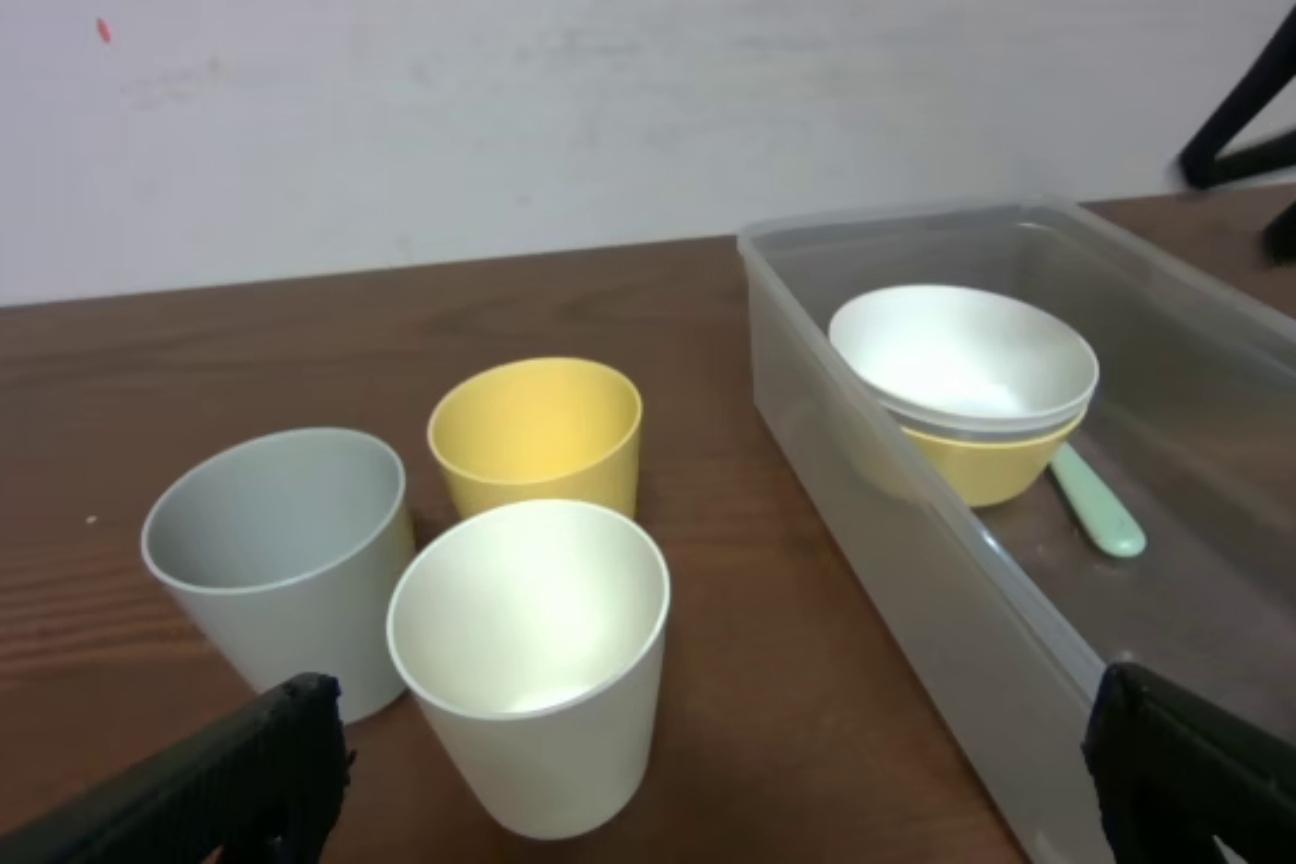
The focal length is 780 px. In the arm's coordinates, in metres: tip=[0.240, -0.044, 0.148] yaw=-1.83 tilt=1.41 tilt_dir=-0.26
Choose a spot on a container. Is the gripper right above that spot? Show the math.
Container: at (1275, 452)
Where the gripper would land: below the picture
Offset right in the picture ≈ 0.234 m
Offset up in the picture ≈ 0.192 m
Picture right, in the arm's axes = (cos(yaw), sin(yaw)) = (cos(-1.83), sin(-1.83)) = (-0.256, -0.967)
Picture up, in the arm's axes = (-sin(yaw), cos(yaw)) = (0.967, -0.256)
Move = offset right · picture right + offset up · picture up = 0.234 · (-0.256, -0.967) + 0.192 · (0.967, -0.256) = (0.126, -0.275) m
Goal = tip + move = (0.240, -0.044) + (0.126, -0.275) = (0.366, -0.319) m
Length of the move = √(0.126² + (-0.275)²) = 0.302 m
Lined up (within 0.02 m)? 0.302 ≥ 0.02, so no
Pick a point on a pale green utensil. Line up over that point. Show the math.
Pale green utensil: at (1110, 524)
Where the gripper would land: below the picture
Offset right in the picture ≈ 0.181 m
Offset up in the picture ≈ 0.195 m
Picture right, in the arm's axes = (cos(yaw), sin(yaw)) = (cos(-1.83), sin(-1.83)) = (-0.256, -0.967)
Picture up, in the arm's axes = (-sin(yaw), cos(yaw)) = (0.967, -0.256)
Move = offset right · picture right + offset up · picture up = 0.181 · (-0.256, -0.967) + 0.195 · (0.967, -0.256) = (0.142, -0.225) m
Goal = tip + move = (0.240, -0.044) + (0.142, -0.225) = (0.382, -0.269) m
Length of the move = √(0.142² + (-0.225)²) = 0.266 m
Lined up before moving (within 0.02 m)? 0.266 ≥ 0.02, so no
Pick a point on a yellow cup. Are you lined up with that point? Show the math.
Yellow cup: at (538, 421)
Where the gripper would land: below the picture
Offset right in the picture ≈ -0.063 m
Offset up in the picture ≈ 0.203 m
Picture right, in the arm's axes = (cos(yaw), sin(yaw)) = (cos(-1.83), sin(-1.83)) = (-0.256, -0.967)
Picture up, in the arm's axes = (-sin(yaw), cos(yaw)) = (0.967, -0.256)
Move = offset right · picture right + offset up · picture up = -0.063 · (-0.256, -0.967) + 0.203 · (0.967, -0.256) = (0.212, 0.009) m
Goal = tip + move = (0.240, -0.044) + (0.212, 0.009) = (0.452, -0.035) m
Length of the move = √(0.212² + 0.009²) = 0.212 m
Lined up (within 0.02 m)? 0.212 ≥ 0.02, so no
